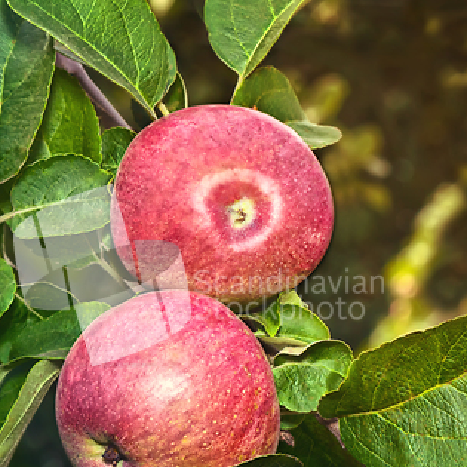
Estimate how far from the lens the apple on tree @ (163, 398) is.
(A) 4.7 cm
(B) 8.6 cm
(C) 15.8 cm
(D) 28.9 cm
Answer: (D)
